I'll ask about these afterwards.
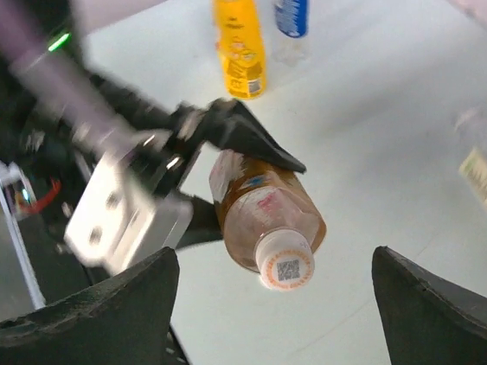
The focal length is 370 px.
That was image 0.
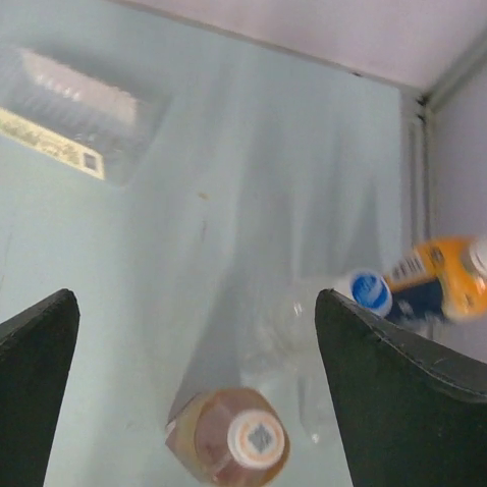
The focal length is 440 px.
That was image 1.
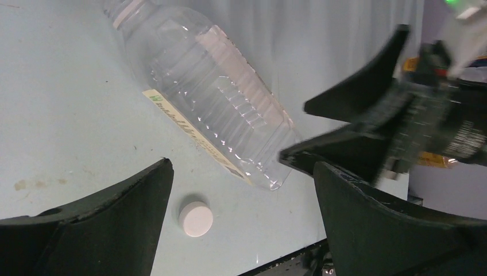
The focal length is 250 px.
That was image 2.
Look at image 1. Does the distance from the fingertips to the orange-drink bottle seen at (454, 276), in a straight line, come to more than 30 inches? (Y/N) N
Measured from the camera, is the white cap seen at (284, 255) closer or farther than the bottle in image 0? closer
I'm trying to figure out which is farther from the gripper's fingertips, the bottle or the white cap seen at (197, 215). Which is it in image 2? the white cap
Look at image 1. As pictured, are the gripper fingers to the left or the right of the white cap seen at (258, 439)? left
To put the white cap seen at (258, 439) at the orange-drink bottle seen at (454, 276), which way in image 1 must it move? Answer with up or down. up
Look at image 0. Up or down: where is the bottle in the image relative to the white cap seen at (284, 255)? up
